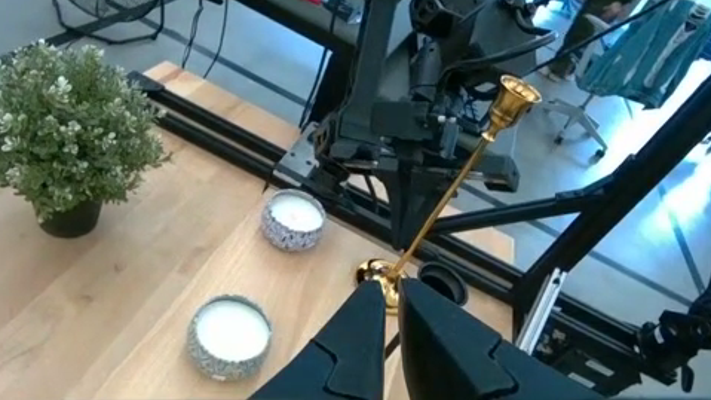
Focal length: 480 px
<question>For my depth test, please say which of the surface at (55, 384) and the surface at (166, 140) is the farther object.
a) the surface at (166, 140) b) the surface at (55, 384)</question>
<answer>a) the surface at (166, 140)</answer>
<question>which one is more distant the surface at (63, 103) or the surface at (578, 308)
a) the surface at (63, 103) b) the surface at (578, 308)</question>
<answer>b) the surface at (578, 308)</answer>
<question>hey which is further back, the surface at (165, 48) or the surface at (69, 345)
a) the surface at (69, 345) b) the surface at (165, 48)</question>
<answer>b) the surface at (165, 48)</answer>
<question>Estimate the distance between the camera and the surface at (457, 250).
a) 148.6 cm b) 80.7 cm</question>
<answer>b) 80.7 cm</answer>
